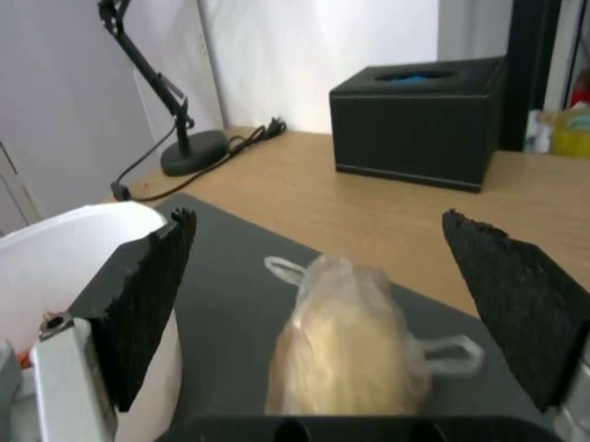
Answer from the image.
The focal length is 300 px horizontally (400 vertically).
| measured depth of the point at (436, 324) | 228 mm. |
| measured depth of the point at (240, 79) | 708 mm. |
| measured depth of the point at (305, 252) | 320 mm. |
